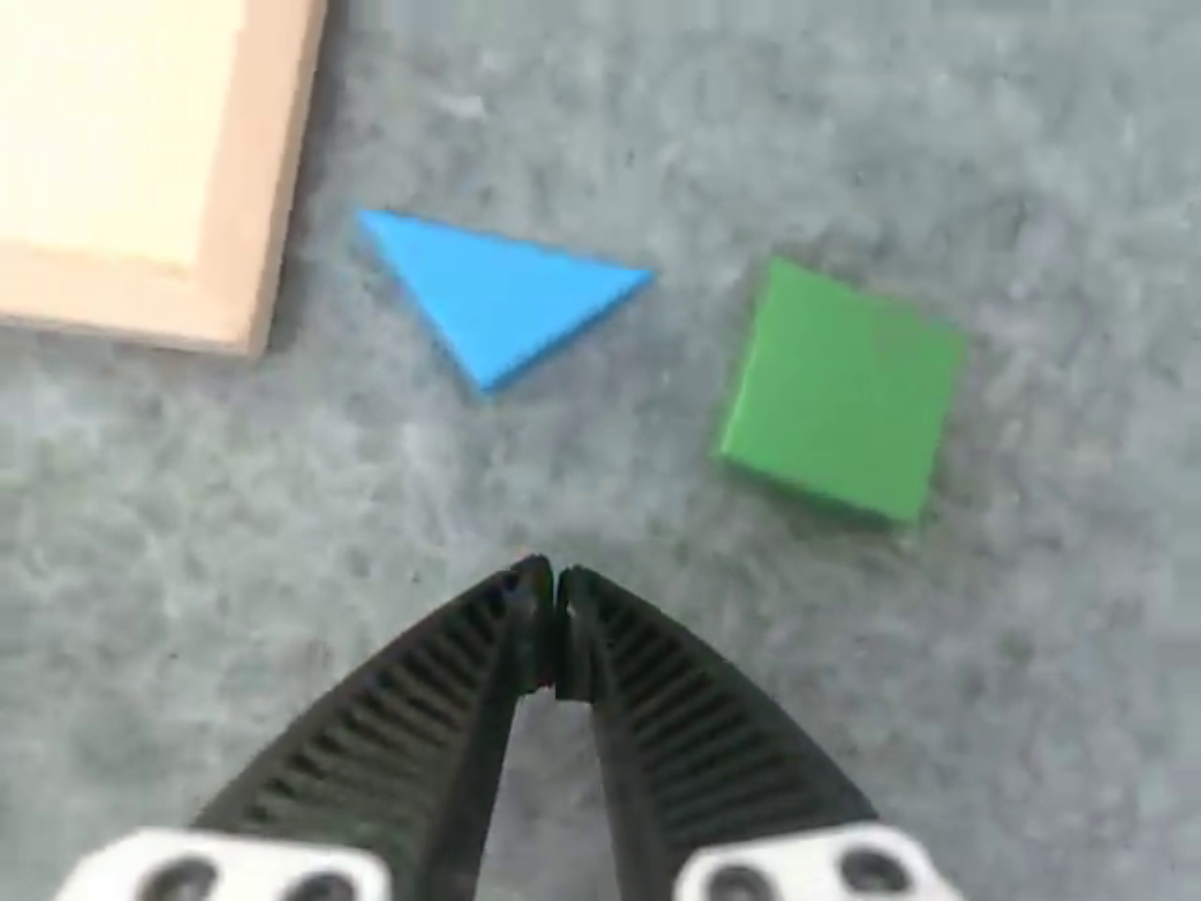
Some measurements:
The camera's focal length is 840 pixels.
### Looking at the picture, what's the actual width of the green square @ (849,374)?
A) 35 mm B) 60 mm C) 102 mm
A

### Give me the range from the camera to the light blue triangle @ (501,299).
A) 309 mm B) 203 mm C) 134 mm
C

